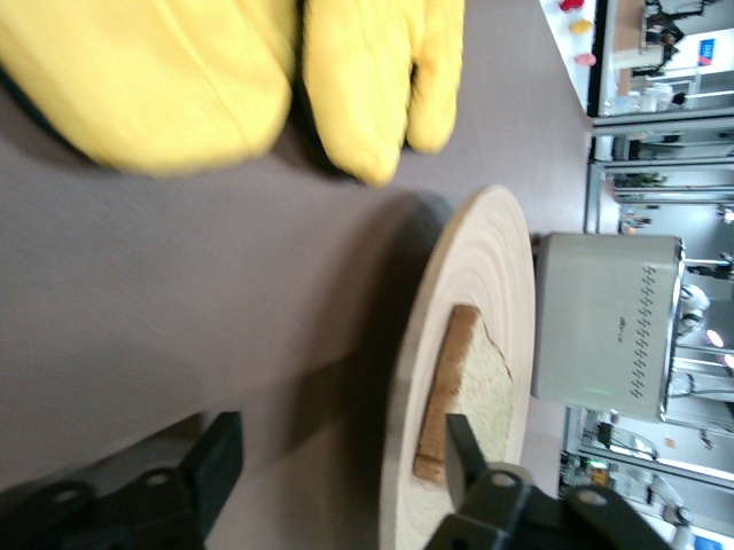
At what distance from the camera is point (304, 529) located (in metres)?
0.201

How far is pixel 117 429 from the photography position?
0.397ft

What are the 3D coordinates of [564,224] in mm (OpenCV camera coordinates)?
(396, -114, 902)

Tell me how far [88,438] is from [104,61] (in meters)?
0.092

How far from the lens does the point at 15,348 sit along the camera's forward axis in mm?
99

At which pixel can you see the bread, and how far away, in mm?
(477, 390), 265 mm

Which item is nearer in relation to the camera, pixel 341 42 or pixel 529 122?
pixel 341 42

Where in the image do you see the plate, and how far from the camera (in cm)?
(482,275), 29.2 cm

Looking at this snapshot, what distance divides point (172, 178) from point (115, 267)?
31mm

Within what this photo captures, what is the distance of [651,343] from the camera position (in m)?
0.552

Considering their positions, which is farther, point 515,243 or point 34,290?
point 515,243

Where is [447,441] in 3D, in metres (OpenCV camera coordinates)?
(0.024, 0.051, 0.139)

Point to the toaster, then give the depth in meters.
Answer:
(601,332), 0.576 meters

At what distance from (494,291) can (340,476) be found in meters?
0.170

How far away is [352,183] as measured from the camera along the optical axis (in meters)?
0.212

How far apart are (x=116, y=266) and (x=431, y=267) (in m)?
0.131

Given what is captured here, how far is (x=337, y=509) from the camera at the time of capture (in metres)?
0.224

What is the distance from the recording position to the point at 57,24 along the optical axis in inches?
3.46

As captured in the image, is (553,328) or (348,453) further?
(553,328)

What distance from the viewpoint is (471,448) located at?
0.128 metres
